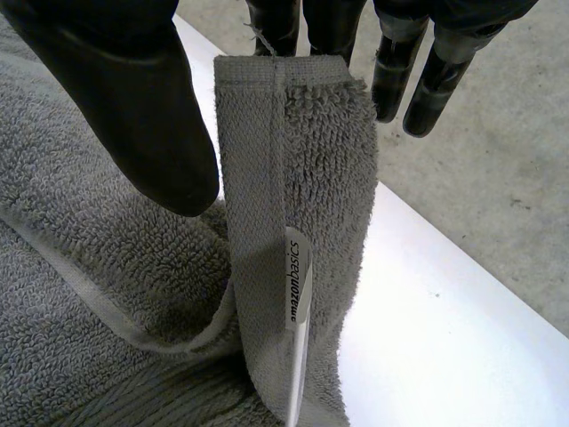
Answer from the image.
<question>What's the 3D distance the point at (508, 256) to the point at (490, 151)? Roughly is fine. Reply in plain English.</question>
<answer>The distance separating the point at (508, 256) and the point at (490, 151) is roughly 16cm.</answer>
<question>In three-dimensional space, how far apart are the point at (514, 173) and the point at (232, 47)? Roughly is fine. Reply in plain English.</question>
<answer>Measured point to point, the point at (514, 173) and the point at (232, 47) are 56cm apart.</answer>
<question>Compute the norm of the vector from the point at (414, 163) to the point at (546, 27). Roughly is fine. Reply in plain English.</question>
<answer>As the crow flies, the point at (414, 163) to the point at (546, 27) is 24cm.</answer>
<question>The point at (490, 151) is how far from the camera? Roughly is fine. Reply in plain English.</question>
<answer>In camera coordinates, the point at (490, 151) has a depth of 52cm.</answer>
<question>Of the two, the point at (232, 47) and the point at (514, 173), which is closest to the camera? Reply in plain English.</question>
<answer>Weighing the point at (232, 47) against the point at (514, 173) for camera distance, the nearer is the point at (514, 173).</answer>
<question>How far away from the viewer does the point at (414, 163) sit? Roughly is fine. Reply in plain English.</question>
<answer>From where the picture was taken, the point at (414, 163) is about 58cm away.</answer>
